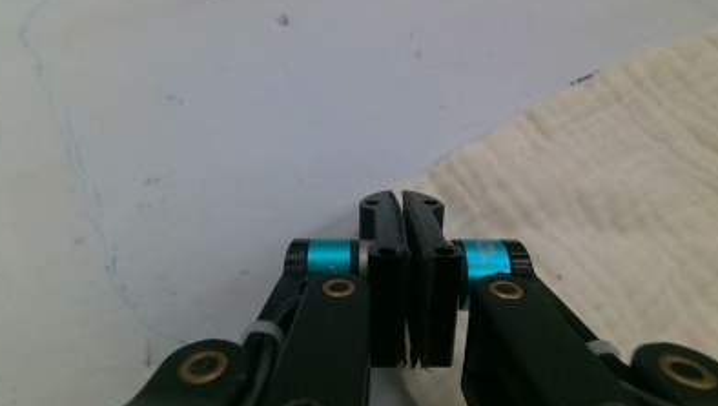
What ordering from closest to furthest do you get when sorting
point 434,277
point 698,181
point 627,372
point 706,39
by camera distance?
point 627,372
point 434,277
point 698,181
point 706,39

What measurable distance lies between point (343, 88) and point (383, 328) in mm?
103

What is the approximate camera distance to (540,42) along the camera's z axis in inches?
6.98

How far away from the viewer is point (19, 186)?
0.123 metres

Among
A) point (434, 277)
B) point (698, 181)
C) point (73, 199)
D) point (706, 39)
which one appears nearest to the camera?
point (434, 277)

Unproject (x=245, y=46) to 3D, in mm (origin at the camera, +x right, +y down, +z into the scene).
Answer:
(-46, -64, 161)

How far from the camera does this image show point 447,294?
3.04 inches

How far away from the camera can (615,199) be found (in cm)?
13.8

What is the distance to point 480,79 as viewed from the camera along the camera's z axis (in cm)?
16.3

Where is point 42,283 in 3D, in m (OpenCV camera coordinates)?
(-0.088, 0.022, 0.109)

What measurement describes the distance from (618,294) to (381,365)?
0.282 feet

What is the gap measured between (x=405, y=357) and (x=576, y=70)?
0.145 metres

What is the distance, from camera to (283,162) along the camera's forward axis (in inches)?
5.31

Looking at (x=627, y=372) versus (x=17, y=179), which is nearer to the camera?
(x=627, y=372)

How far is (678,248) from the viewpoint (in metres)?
0.131

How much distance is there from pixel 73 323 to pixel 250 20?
13.1 centimetres

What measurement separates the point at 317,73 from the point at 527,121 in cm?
8.4

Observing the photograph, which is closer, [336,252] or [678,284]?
[336,252]

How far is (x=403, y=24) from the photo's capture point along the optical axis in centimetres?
17.6

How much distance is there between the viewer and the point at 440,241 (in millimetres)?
81

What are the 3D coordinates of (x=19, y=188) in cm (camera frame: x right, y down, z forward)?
(-10.6, -0.5, 12.3)

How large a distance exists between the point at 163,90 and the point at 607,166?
0.167 meters

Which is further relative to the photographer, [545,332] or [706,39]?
[706,39]
